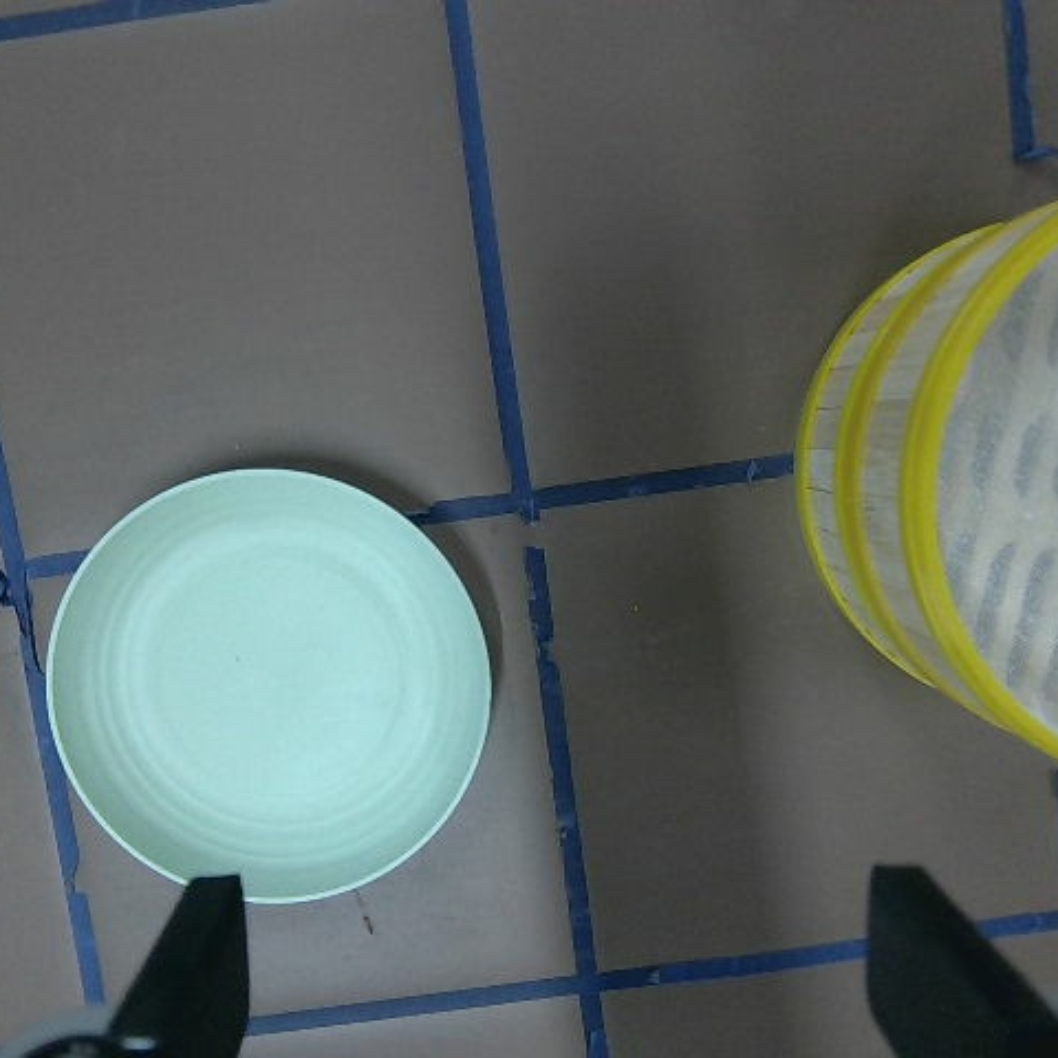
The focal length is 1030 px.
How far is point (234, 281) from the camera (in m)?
0.47
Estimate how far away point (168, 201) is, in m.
0.46
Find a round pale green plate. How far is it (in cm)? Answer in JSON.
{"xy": [272, 662], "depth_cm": 48.2}
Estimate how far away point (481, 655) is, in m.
0.46
